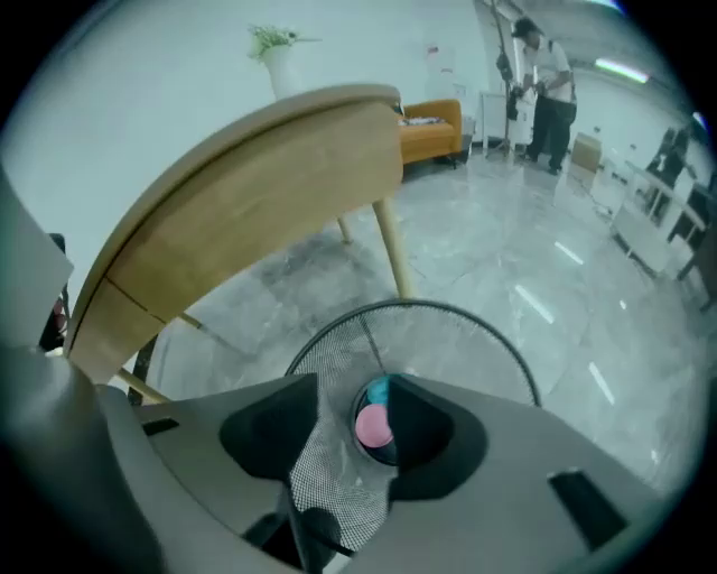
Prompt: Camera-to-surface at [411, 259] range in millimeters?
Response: 574

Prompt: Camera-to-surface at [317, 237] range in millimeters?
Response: 834

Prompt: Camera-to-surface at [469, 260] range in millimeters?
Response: 505

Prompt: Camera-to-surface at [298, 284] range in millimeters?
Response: 650

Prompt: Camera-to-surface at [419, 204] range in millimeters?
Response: 797

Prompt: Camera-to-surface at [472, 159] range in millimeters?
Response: 1193

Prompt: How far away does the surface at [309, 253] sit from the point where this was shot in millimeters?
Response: 758

